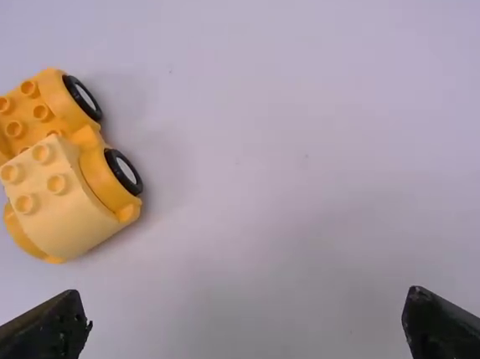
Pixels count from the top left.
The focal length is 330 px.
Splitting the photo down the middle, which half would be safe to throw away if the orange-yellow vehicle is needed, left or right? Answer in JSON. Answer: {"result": "right"}
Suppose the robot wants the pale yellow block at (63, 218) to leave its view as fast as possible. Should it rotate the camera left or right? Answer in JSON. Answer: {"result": "right"}
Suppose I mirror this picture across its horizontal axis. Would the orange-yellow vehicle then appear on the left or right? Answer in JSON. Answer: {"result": "left"}
